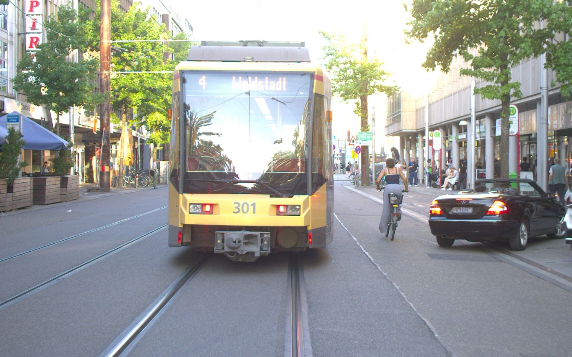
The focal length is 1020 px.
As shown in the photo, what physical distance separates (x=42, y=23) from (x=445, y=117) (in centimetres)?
2550

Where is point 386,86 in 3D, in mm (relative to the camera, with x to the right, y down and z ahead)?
(7174, -6180, 71718)

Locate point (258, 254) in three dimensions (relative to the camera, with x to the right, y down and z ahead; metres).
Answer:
(-0.34, 1.05, 13.45)

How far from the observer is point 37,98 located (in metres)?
43.0

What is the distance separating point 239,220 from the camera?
538 inches

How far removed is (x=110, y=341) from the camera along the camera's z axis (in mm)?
8777

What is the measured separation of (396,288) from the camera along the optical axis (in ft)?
42.0

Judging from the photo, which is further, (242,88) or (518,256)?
(518,256)

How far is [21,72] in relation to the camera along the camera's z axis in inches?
2003

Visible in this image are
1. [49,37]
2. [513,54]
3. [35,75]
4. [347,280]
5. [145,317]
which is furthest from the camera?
[49,37]

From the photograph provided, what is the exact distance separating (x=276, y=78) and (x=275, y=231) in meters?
2.15

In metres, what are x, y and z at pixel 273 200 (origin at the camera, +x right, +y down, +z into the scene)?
(-0.14, 0.34, 13.82)

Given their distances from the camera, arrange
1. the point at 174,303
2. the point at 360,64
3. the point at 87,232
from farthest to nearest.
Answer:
the point at 360,64
the point at 87,232
the point at 174,303

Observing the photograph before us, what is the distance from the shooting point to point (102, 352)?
8293 mm

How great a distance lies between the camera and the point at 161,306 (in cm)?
1084

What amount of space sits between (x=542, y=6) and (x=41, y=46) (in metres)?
33.3

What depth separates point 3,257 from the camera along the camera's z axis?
53.9 feet

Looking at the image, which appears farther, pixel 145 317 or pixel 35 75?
pixel 35 75

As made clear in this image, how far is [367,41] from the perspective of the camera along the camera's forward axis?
6950 centimetres

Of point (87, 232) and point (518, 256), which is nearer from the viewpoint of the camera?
point (518, 256)

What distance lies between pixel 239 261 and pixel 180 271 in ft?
3.49

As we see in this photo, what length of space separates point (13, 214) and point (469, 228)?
15.1 m

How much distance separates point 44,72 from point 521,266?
30207 mm
